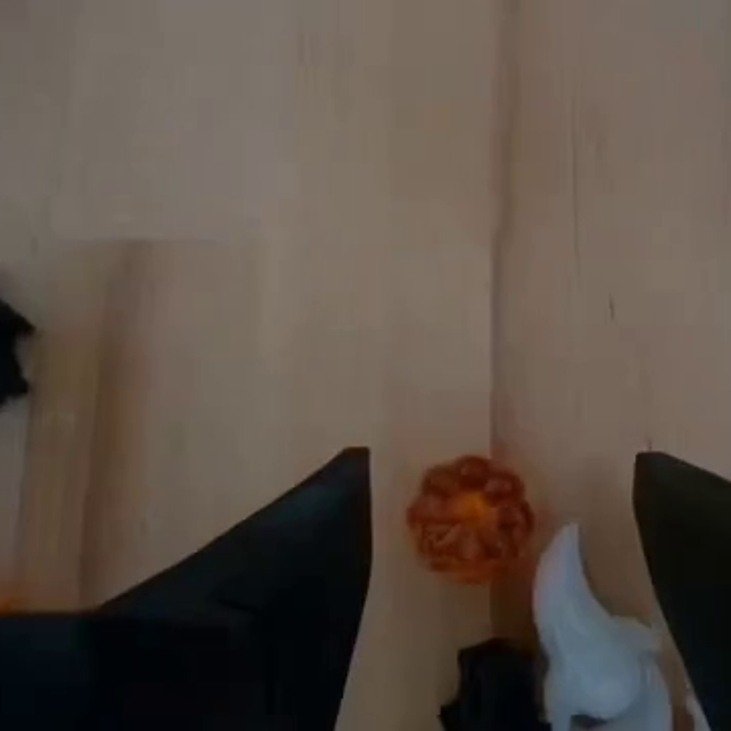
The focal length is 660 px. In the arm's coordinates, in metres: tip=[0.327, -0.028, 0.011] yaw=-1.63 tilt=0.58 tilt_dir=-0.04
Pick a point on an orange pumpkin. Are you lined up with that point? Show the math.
Orange pumpkin: at (472, 516)
Going straight down, the gripper lands at: (517, 491)
Error right in the image ~ -0.009 m
Error up in the image ~ -0.005 m
Image right, in the arm's axes = (cos(yaw), sin(yaw)) = (cos(-1.63), sin(-1.63)) = (-0.059, -0.998)
Image up, in the arm's axes = (-sin(yaw), cos(yaw)) = (0.998, -0.059)
Move = error right * image right + error up * image up = -0.009 * (-0.059, -0.998) + (-0.005) * (0.998, -0.059) = (-0.004, 0.009) m
Target = tip + move = (0.327, -0.028) + (-0.004, 0.009) = (0.323, -0.019) m
Length of the move = sqrt((-0.004)**2 + 0.009**2) = 0.010 m
Lined up (within 0.02 m)? 0.010 < 0.02, so yes
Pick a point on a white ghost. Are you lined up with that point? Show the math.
White ghost: at (589, 640)
Going straight down, the gripper lands at: (517, 491)
Error right in the image ~ 0.013 m
Error up in the image ~ -0.027 m
Image right, in the arm's axes = (cos(yaw), sin(yaw)) = (cos(-1.63), sin(-1.63)) = (-0.059, -0.998)
Image up, in the arm's axes = (-sin(yaw), cos(yaw)) = (0.998, -0.059)
Move = error right * image right + error up * image up = 0.013 * (-0.059, -0.998) + (-0.027) * (0.998, -0.059) = (-0.028, -0.011) m
Target = tip + move = (0.327, -0.028) + (-0.028, -0.011) = (0.299, -0.039) m
Length of the move = sqrt((-0.028)**2 + (-0.011)**2) = 0.030 m
Lined up (within 0.02 m)? 0.030 >= 0.02, so no
